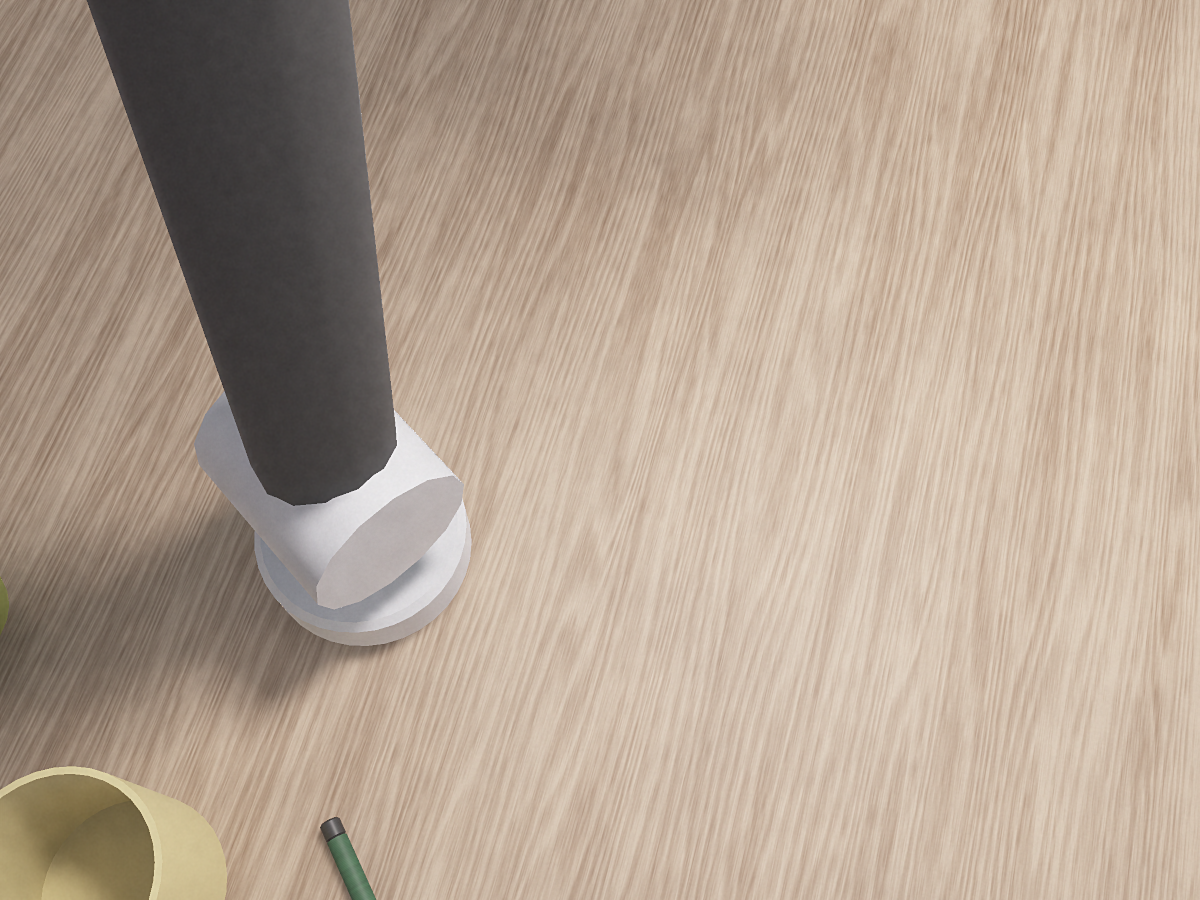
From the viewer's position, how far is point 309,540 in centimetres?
48.5

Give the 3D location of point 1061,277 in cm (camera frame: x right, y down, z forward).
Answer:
(27.0, -10.1, 69.2)

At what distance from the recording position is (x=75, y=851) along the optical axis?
0.56 metres

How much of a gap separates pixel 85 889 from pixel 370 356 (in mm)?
318

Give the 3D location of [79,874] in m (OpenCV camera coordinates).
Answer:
(-0.245, 0.200, 0.556)

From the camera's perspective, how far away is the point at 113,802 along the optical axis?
564mm

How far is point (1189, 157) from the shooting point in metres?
0.73

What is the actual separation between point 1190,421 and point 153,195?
61.4 cm

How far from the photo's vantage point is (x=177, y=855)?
0.49 m

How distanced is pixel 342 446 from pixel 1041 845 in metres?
0.38

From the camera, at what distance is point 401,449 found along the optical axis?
49.9cm

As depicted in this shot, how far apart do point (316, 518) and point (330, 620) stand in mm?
106

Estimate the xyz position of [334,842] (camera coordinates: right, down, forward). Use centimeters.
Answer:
(-12.5, 18.5, 55.6)

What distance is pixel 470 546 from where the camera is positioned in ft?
2.03

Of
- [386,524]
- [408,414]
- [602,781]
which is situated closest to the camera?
[386,524]

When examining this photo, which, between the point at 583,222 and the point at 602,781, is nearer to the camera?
the point at 602,781

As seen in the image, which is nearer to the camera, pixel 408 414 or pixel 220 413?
pixel 220 413

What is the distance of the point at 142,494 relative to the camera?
635 millimetres

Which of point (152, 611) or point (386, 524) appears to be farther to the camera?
point (152, 611)

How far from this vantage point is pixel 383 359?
0.43 meters

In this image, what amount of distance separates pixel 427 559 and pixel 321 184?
28.9 cm

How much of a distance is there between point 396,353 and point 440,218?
0.09 m

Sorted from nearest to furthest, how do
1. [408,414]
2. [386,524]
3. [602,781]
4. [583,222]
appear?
[386,524] → [602,781] → [408,414] → [583,222]
